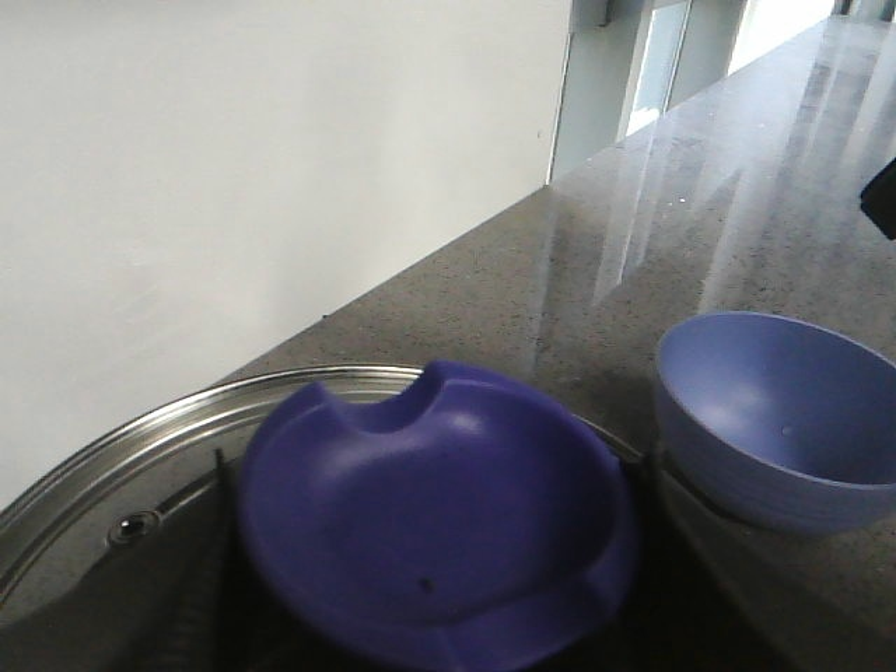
Say whether the arm needs to shift left or right to align with the light-blue bowl located at x=776, y=409.
Answer: Right.
What is the projected distance from the fingertips to the light-blue bowl located at x=776, y=409 along the approach direction? No need to be exact.
Answer: 27 cm.
